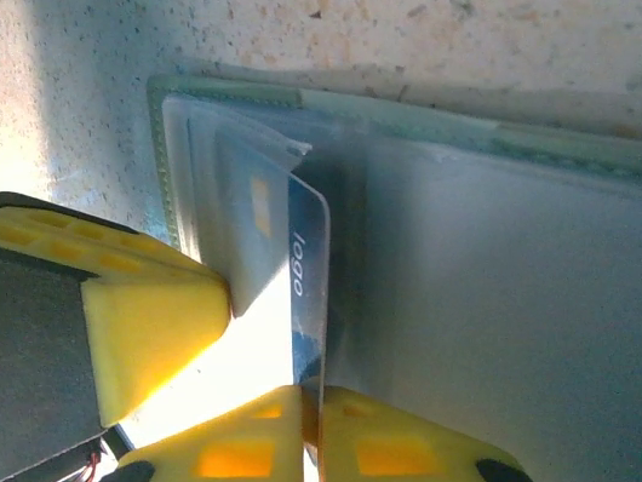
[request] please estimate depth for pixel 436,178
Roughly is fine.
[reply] 8 cm
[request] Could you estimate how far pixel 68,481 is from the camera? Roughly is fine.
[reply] 37 cm
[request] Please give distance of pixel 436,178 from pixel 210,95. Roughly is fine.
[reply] 7 cm
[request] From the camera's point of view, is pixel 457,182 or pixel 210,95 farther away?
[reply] pixel 210,95
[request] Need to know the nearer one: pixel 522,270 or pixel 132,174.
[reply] pixel 522,270
